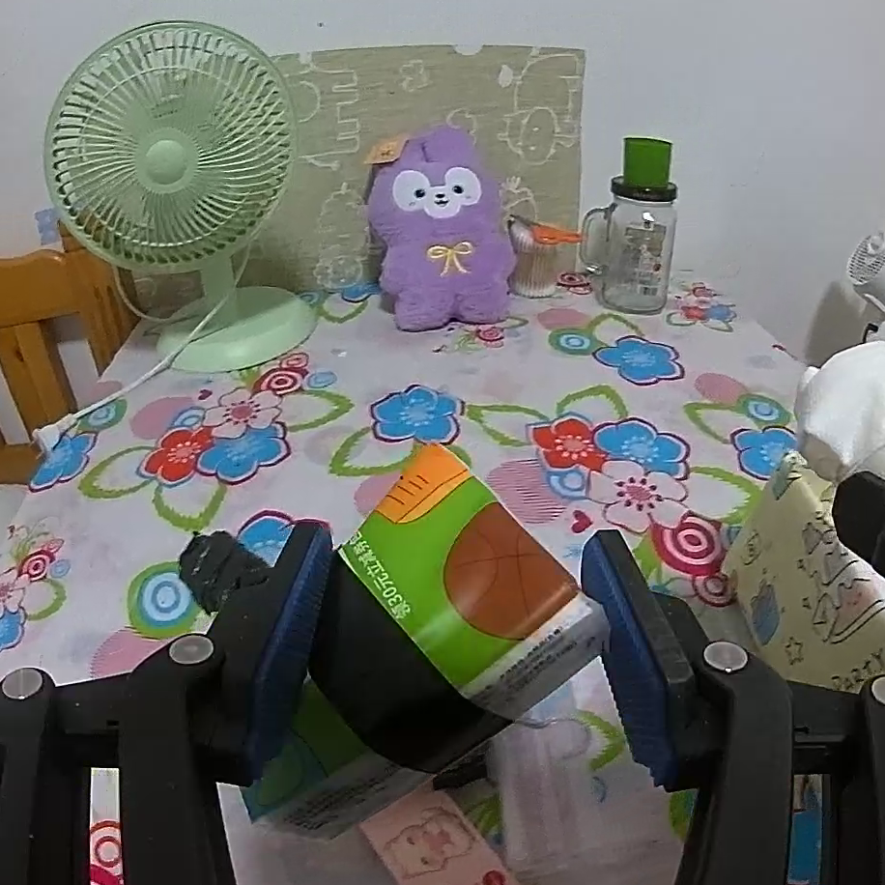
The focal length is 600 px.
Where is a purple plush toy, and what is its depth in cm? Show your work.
Position in the image: (442, 242)
Edge pixels: (382, 239), (503, 217)
Size in the image = √((503 - 382)² + (239 - 217)²) = 123 px
Actual size ≈ 12.8 cm
Depth = focal length × actual size / size in the image = 600 × 12.8 / 123 = 62.4 cm
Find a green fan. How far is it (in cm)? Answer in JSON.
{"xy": [172, 174], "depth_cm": 40.0}
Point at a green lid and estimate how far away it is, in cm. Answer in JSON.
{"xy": [646, 163], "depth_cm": 55.7}
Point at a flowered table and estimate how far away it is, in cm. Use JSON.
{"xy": [351, 425], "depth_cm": 46.0}
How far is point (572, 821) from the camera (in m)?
0.194
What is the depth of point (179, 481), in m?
0.401
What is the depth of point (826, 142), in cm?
69.6
